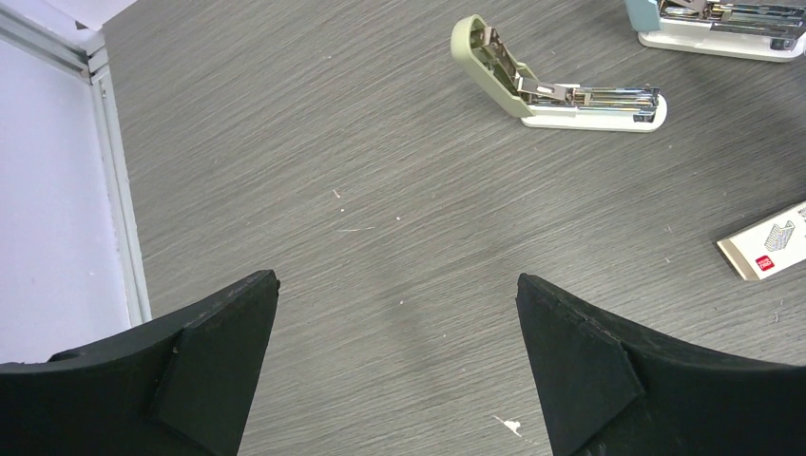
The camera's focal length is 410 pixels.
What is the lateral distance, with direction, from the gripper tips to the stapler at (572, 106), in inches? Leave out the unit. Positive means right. +5.2
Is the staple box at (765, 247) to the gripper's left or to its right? right
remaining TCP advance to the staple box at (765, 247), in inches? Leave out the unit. 3.0
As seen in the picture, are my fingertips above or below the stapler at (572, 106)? below
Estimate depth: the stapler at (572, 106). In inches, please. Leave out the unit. 12.0
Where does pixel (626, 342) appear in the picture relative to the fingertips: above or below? below
